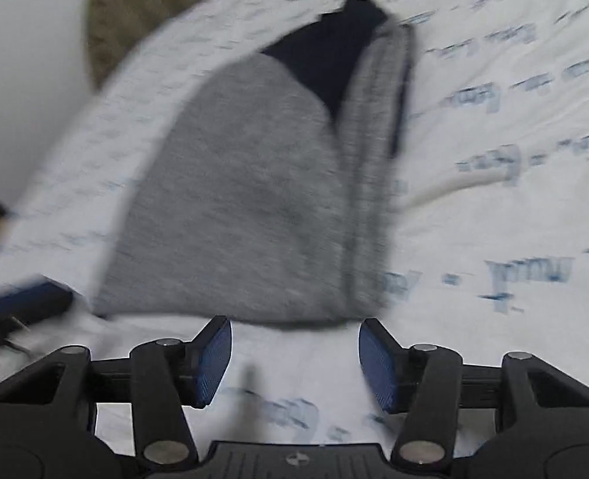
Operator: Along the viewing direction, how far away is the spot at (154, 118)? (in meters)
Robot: 0.523 m
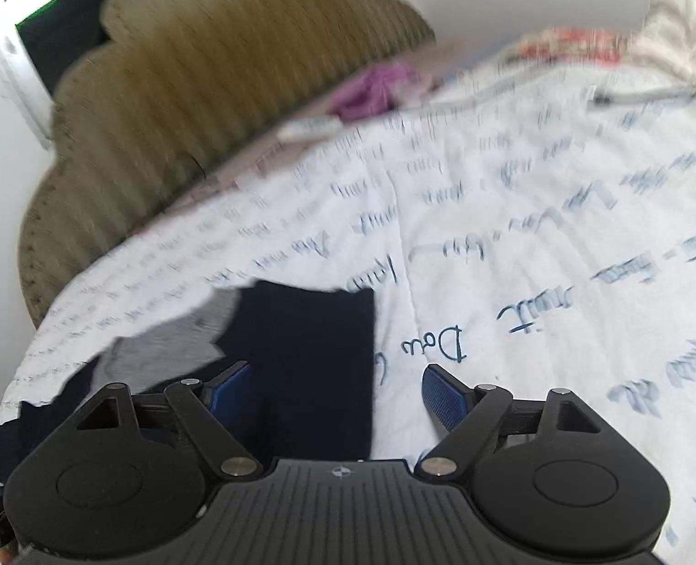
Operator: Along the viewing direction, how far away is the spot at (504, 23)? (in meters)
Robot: 1.129 m
